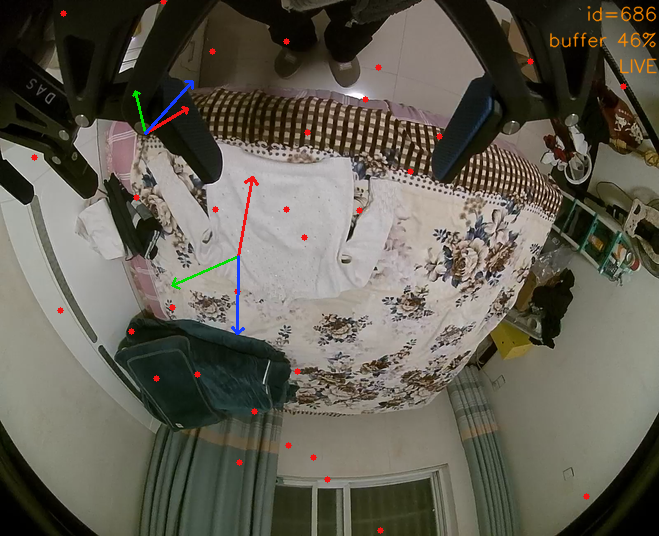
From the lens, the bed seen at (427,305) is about 97.8 centimetres away.
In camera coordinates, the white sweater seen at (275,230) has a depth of 79.5 centimetres.
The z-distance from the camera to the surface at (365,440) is 159.9 centimetres.
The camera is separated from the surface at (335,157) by 66.4 centimetres.
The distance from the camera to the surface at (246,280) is 91.0 centimetres.
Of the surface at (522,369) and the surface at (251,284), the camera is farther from the surface at (522,369).
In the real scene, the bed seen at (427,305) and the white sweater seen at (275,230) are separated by 67.4 centimetres, point to point.
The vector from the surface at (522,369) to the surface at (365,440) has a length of 148.9 centimetres.
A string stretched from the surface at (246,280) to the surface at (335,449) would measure 155.1 centimetres.
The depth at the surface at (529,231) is 78.3 centimetres.
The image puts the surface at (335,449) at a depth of 152.0 centimetres.
